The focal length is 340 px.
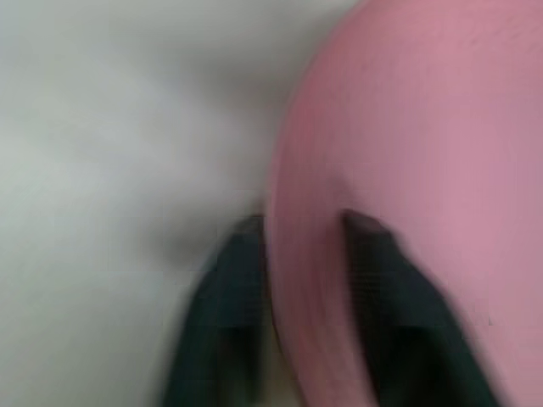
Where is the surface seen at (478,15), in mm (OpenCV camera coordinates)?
(77, -69, 121)

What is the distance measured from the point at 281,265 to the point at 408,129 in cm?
6.6

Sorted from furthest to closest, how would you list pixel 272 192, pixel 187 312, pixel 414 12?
pixel 414 12
pixel 272 192
pixel 187 312

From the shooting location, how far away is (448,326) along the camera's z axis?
2.45 inches

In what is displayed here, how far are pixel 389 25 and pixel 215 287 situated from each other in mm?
105

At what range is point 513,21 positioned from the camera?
0.409ft

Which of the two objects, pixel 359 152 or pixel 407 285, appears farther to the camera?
pixel 359 152

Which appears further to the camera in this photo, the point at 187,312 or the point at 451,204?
the point at 451,204

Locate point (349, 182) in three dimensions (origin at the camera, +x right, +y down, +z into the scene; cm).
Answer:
(2.5, -0.6, 10.1)

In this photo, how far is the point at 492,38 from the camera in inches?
4.85

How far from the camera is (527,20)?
126 mm

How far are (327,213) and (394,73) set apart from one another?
0.187 feet

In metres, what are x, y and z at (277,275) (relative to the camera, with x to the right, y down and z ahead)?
(0.002, 0.018, 0.083)

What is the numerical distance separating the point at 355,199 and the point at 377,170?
14mm

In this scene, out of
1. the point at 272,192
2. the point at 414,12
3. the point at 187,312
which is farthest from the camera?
the point at 414,12

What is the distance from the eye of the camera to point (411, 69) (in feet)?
0.38

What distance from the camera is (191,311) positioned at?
6.5 centimetres

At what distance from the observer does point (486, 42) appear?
0.402ft

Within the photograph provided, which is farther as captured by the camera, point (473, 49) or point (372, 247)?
point (473, 49)

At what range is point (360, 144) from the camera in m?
0.11

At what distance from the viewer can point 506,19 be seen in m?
0.12

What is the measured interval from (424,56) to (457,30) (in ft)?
0.06
